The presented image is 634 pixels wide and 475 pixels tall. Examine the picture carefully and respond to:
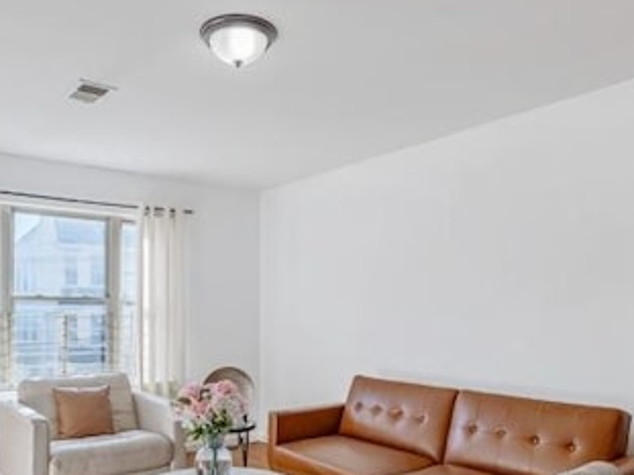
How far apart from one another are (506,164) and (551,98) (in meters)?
0.45

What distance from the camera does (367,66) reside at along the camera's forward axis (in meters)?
3.02

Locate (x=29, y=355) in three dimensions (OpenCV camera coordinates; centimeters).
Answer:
(-221, 91, 440)

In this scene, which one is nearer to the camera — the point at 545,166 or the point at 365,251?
the point at 545,166

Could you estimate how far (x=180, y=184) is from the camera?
532cm

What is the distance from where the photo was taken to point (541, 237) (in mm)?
3616

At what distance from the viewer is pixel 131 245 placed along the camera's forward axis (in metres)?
5.03

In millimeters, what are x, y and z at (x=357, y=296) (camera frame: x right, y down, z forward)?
(308, 479, 4737)

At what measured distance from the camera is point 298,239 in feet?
17.7

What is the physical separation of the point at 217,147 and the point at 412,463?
2.49 metres

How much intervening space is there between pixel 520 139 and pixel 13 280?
3.65 meters

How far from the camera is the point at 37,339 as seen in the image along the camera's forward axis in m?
4.45

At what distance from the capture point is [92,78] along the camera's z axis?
3057 mm

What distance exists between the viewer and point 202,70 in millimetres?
3006

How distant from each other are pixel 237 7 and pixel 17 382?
10.9 feet

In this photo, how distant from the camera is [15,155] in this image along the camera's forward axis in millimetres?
4404

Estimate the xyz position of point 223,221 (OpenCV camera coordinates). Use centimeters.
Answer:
(-88, -13, 558)

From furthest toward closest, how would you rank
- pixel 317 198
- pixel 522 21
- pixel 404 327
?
pixel 317 198
pixel 404 327
pixel 522 21

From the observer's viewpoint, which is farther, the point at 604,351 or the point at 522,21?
the point at 604,351

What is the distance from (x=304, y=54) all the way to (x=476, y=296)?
6.30ft

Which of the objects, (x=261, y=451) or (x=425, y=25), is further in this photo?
(x=261, y=451)

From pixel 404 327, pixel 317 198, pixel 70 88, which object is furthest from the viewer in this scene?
pixel 317 198

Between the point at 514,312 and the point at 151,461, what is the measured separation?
95.2 inches
